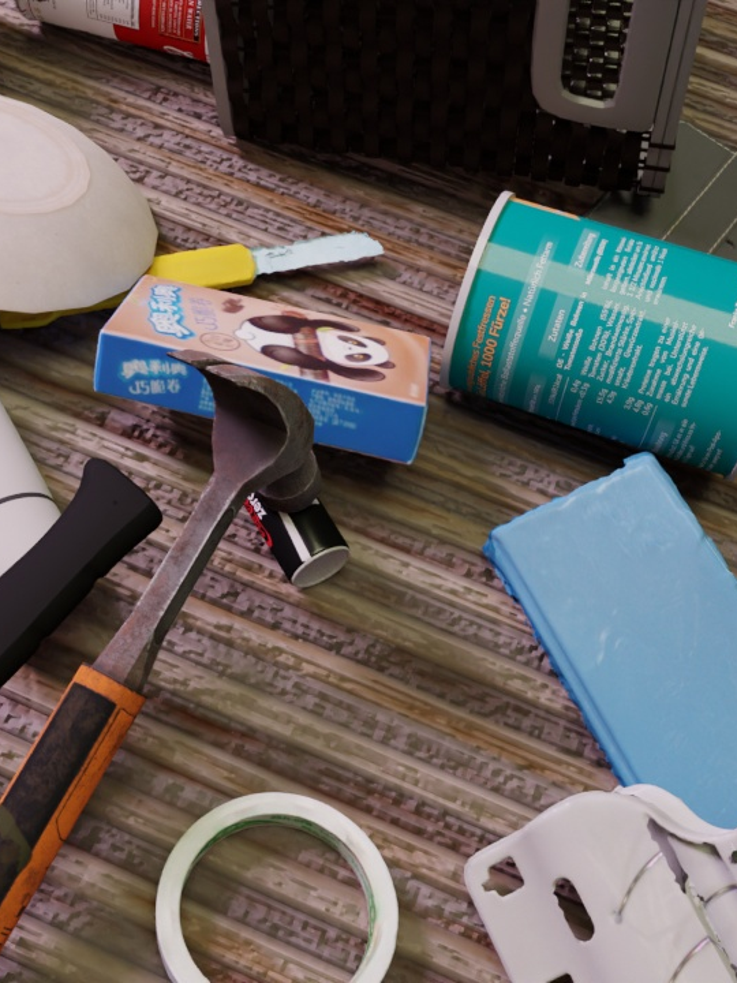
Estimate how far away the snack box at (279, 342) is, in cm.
59.8
